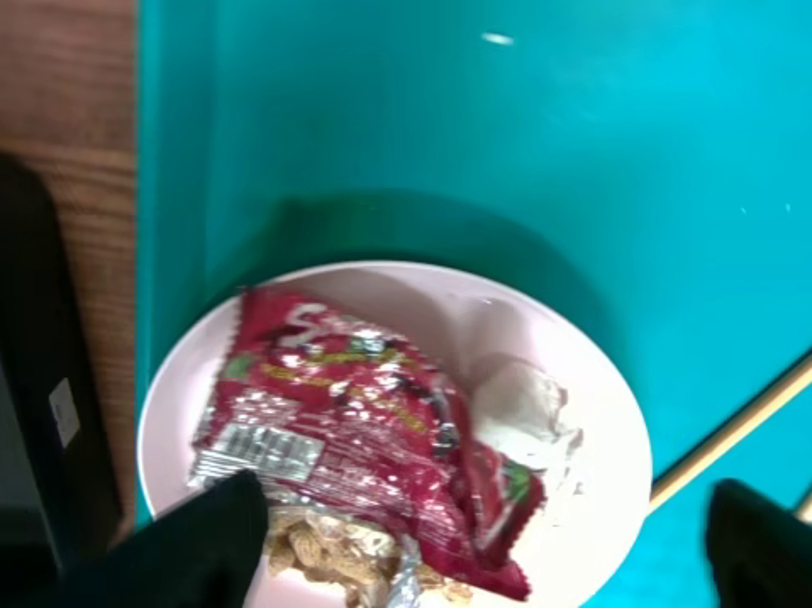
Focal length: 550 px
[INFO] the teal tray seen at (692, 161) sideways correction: right by 6.6 cm
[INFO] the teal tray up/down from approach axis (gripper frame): up by 3.6 cm
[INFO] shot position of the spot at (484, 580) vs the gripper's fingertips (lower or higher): lower
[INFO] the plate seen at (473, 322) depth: 18.4 cm
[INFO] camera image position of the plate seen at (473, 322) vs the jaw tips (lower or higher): higher
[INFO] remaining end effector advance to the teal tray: 10.7 cm
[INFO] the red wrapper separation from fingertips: 10.1 cm
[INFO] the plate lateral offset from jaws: left by 0.4 cm
